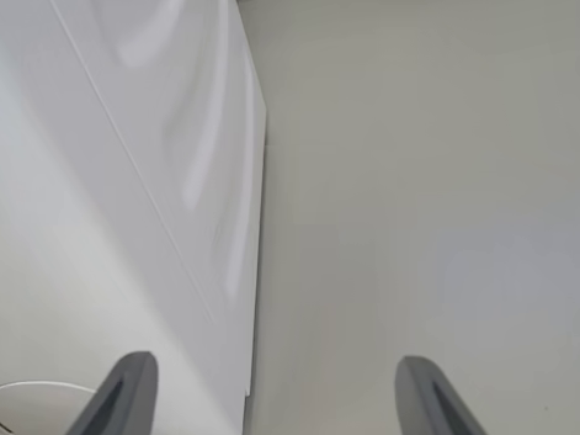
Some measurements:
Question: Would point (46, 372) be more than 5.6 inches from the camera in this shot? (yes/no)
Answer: Yes

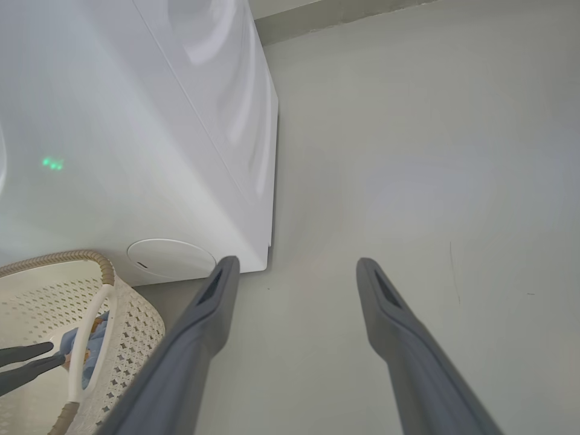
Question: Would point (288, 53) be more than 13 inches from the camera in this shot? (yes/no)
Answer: Yes

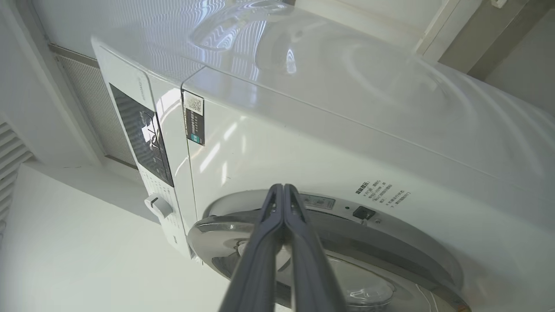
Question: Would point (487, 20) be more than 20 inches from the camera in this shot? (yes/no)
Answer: Yes

